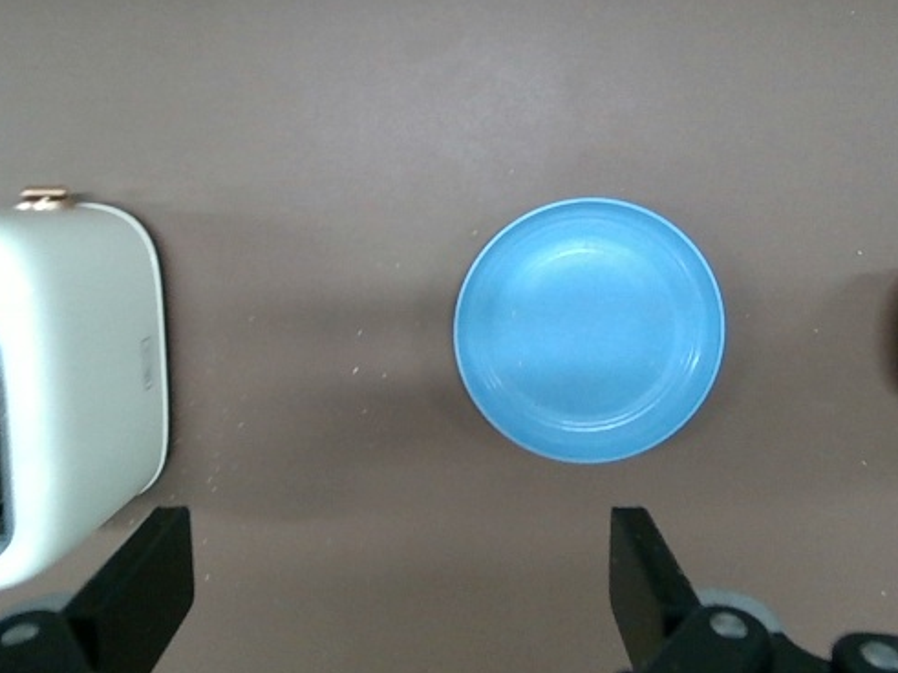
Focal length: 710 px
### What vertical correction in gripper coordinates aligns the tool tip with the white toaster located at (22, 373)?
down by 2.7 cm

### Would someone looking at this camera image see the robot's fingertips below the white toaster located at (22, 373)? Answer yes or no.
yes

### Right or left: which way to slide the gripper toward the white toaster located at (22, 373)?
left

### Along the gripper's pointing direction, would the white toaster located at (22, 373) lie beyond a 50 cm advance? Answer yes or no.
no

